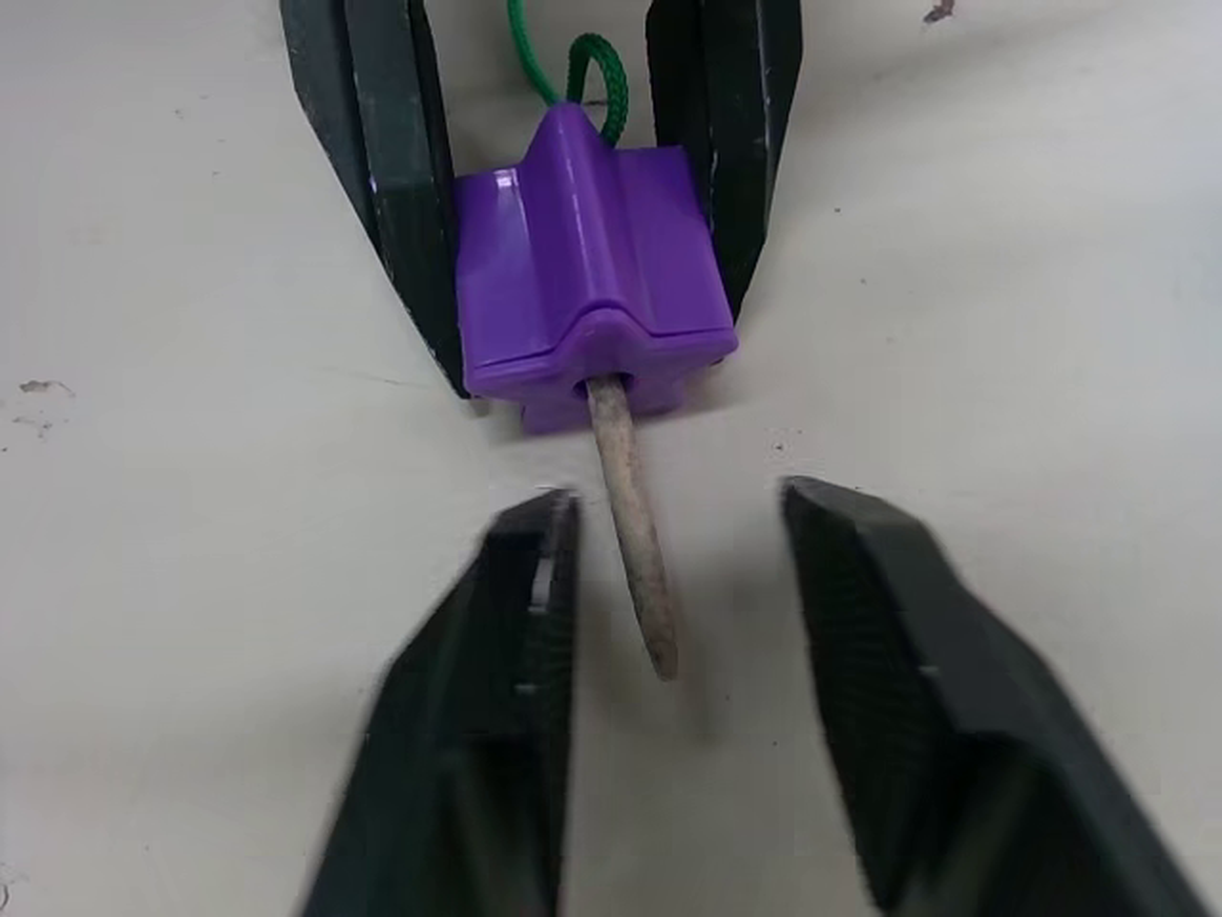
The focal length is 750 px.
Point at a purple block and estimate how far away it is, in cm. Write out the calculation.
Position in the image: (587, 266)
Edge pixels: (557, 106), (603, 374)
Size in the image = √((603 - 557)² + (374 - 106)²) = 272 px
True size ≈ 3.4 cm
Distance = focal length × true size / size in the image = 750 × 3.4 / 272 = 9.4 cm
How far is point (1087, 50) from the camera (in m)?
0.126
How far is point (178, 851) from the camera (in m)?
0.088
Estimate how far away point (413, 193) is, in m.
0.092
